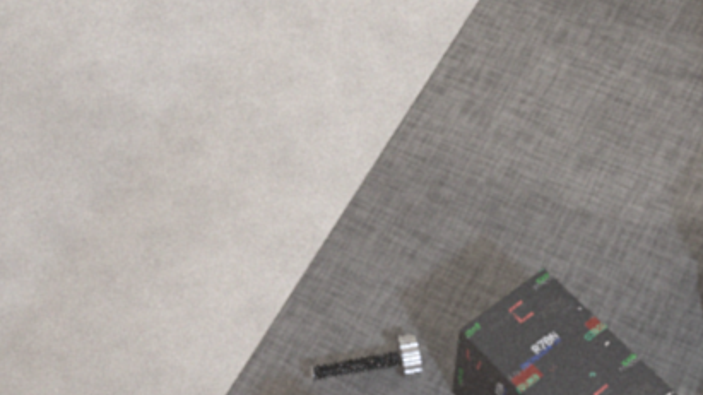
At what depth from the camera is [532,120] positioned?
87.8 centimetres

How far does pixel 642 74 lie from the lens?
0.901 m

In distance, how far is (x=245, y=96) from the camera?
1705 mm

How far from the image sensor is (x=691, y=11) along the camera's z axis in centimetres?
93.6
